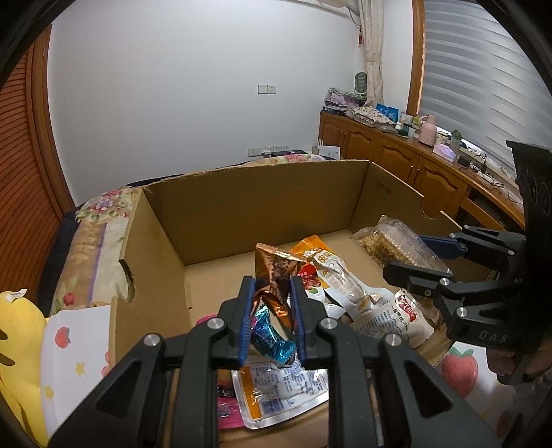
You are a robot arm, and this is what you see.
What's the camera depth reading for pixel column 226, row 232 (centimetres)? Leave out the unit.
26.0

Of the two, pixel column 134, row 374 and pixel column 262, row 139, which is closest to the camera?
pixel column 134, row 374

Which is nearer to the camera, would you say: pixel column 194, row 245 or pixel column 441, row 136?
pixel column 194, row 245

